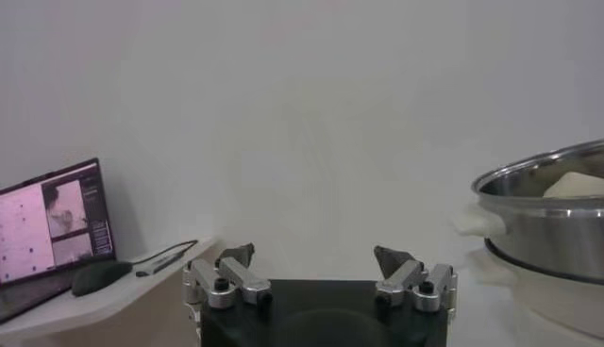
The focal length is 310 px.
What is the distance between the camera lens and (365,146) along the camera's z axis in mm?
667

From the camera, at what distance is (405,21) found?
0.638 meters

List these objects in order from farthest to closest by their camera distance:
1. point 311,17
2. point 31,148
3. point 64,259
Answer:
point 31,148, point 64,259, point 311,17

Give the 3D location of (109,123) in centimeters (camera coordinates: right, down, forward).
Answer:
(-49.1, -12.8, 77.9)

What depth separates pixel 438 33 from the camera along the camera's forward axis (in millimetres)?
627

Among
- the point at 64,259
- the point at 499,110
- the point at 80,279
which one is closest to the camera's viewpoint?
the point at 80,279

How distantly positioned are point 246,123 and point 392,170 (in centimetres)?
34.0

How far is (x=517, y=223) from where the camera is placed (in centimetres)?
29.8

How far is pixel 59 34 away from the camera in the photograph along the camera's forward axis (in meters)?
0.792

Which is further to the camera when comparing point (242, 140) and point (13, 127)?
point (13, 127)

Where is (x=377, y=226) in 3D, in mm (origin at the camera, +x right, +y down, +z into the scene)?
(159, 112, 672)

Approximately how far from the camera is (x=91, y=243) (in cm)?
72.9

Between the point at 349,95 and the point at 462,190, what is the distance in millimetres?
307

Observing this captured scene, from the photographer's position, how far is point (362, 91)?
0.661 m

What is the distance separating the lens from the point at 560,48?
588mm

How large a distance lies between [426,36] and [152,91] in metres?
0.635

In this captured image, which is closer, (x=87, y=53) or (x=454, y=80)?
(x=454, y=80)

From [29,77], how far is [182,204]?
1.800ft

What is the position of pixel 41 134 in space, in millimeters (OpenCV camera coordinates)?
(-701, -108, 820)

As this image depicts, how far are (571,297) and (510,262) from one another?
0.183 feet

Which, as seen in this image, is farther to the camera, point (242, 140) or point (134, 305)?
point (134, 305)

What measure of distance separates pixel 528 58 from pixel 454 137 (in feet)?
0.657

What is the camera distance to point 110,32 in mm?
764
